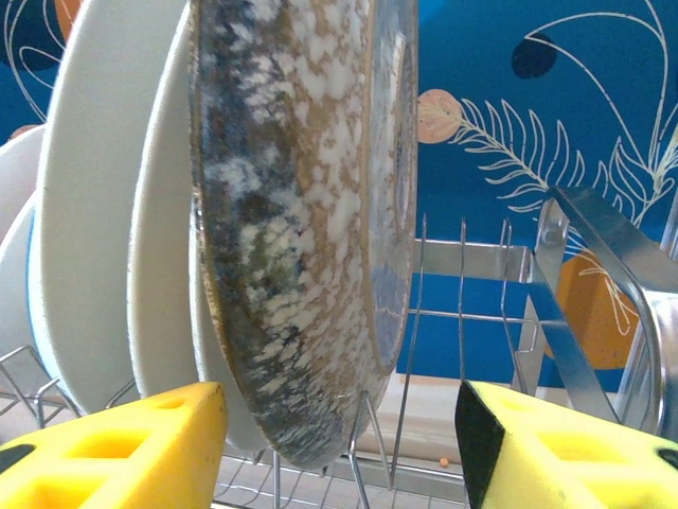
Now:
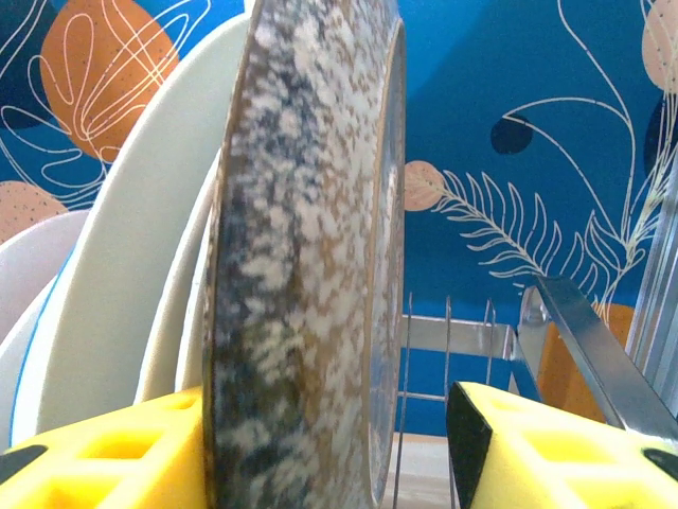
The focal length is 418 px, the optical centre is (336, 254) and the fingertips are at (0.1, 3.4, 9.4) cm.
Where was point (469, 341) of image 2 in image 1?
[485, 265]
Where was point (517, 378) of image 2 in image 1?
[534, 298]
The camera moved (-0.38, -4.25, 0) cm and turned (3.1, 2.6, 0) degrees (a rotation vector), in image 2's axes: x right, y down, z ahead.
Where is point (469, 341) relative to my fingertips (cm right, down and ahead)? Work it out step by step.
In image 1: (485, 265)
Lens distortion: small
Corrected for the turn = (485, 265) rotated by (-3.1, -2.6, 0) degrees = (464, 287)
Shift in y = 287 - 341 = -54 px
Pixels from centre = 287 - 254 = 33 px
Depth = (focal length * move down - pixels from centre * move ahead) / shift = (418 * (-4.25) - 33 * 0) / (-54) = (-1776.5 - 0) / (-54) = -1776.5 / (-54) = 32.9 cm
Right of the camera = (x - centre x) * depth / focal length = (469 - 336) * 32.9 / 418 = 10.5 cm
Down from the camera = (y - centre y) * depth / focal length = (341 - 254) * 32.9 / 418 = 6.8 cm
Offset = (right, down, depth) - fingertips = (10.5, 6.8, 32.9) - (0.1, 3.4, 9.4) = (10.4, 3.4, 23.5) cm
If I closed now, would that point be between the fingertips? no
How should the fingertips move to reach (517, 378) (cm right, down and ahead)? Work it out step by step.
In image 1: (534, 298)
Lens distortion: small
Corrected for the turn = (534, 298) rotated by (-3.1, -2.6, 0) degrees = (513, 320)
Shift in y = 320 - 378 = -58 px
Pixels from centre = 320 - 254 = 66 px
Depth = (focal length * move down - pixels from centre * move ahead) / shift = (418 * (-4.25) - 66 * 0) / (-58) = (-1776.5 - 0) / (-58) = -1776.5 / (-58) = 30.6 cm
Right of the camera = (x - centre x) * depth / focal length = (517 - 336) * 30.6 / 418 = 13.3 cm
Down from the camera = (y - centre y) * depth / focal length = (378 - 254) * 30.6 / 418 = 9.1 cm
Offset = (right, down, depth) - fingertips = (13.3, 9.1, 30.6) - (0.1, 3.4, 9.4) = (13.2, 5.7, 21.2) cm
If I closed now, would that point be between the fingertips? no
